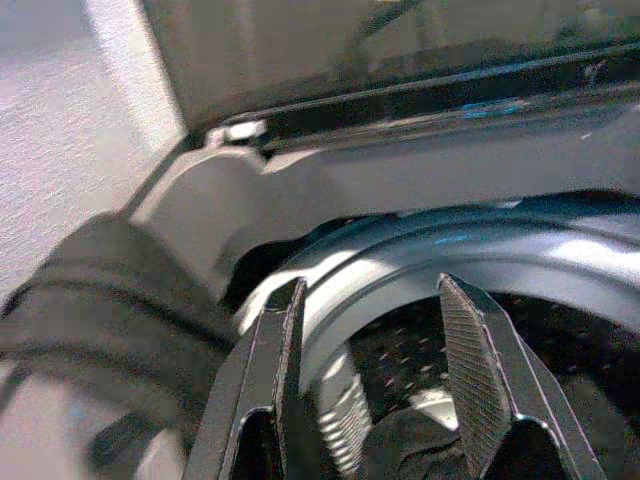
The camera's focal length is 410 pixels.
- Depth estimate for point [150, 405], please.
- 17.4 cm.
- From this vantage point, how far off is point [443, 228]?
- 37.9 cm.
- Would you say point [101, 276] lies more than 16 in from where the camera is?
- No.
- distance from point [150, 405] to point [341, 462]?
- 43.8 cm.
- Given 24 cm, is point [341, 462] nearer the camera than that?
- No.
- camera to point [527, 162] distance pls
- 29.0 cm.
